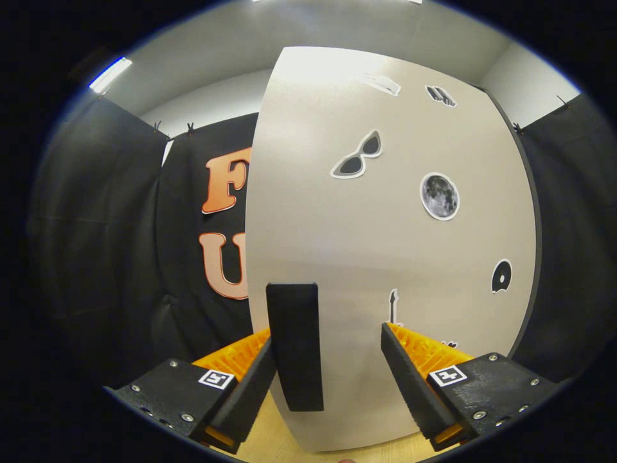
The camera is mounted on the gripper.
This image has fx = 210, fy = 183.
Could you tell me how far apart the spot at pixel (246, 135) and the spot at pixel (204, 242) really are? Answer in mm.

579

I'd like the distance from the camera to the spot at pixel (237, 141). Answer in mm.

866

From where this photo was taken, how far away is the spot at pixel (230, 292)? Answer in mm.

768

